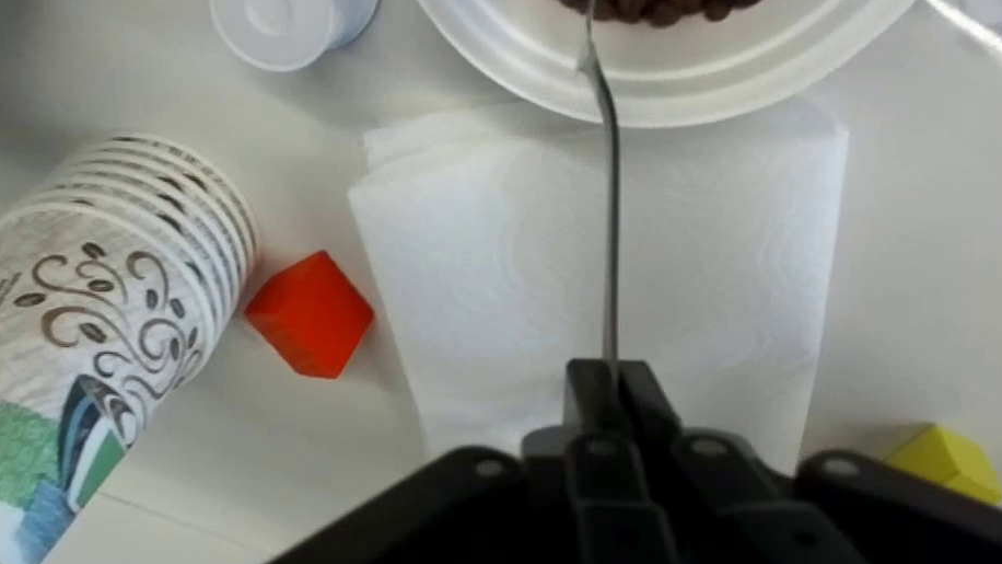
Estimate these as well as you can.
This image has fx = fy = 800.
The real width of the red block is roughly 0.049 m.
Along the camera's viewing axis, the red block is 0.337 m out.
